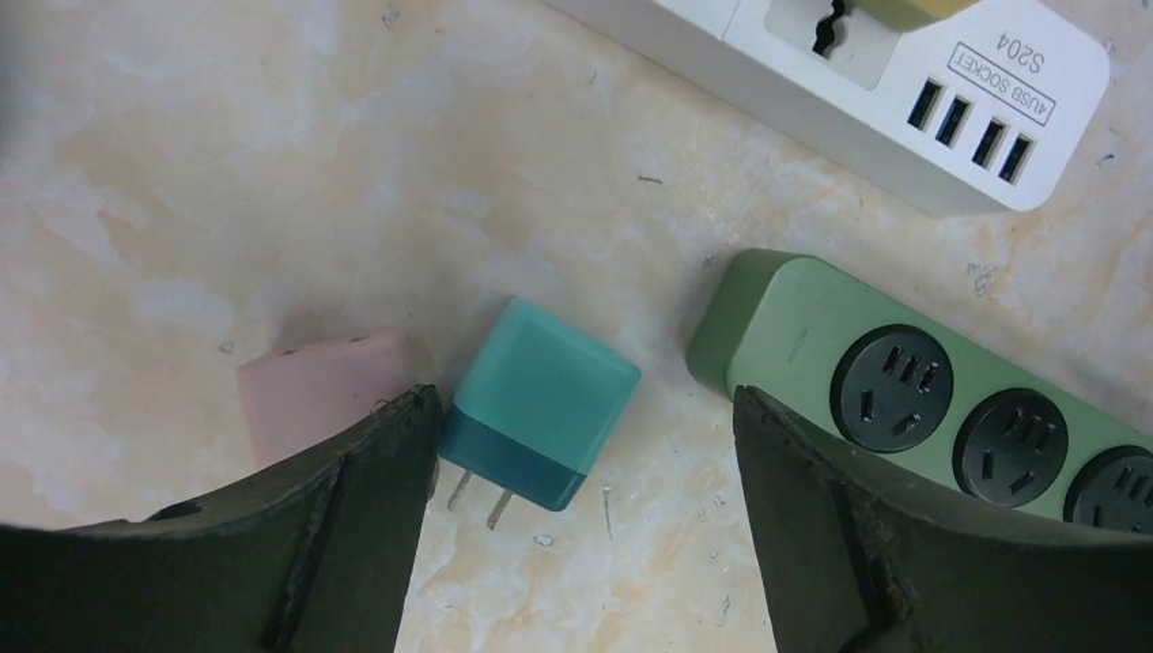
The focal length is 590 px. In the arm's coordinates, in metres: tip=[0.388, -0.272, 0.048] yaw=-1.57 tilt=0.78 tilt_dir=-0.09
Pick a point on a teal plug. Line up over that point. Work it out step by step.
Teal plug: at (545, 388)
Spot straight below the gripper: (584, 399)
Gap right in the picture ≈ -0.010 m
Gap up in the picture ≈ 0.004 m
Picture right, in the arm's axes = (cos(yaw), sin(yaw)) = (cos(-1.57), sin(-1.57)) = (0.001, -1.000)
Picture up, in the arm's axes = (-sin(yaw), cos(yaw)) = (1.000, 0.001)
Move = gap right · picture right + gap up · picture up = -0.010 · (0.001, -1.000) + 0.004 · (1.000, 0.001) = (0.004, 0.010) m
New position = tip + move = (0.388, -0.272) + (0.004, 0.010) = (0.392, -0.262) m
Distance to move = √(0.004² + 0.010²) = 0.011 m
Already lined up (within 0.02 m)? 0.011 < 0.02, so yes
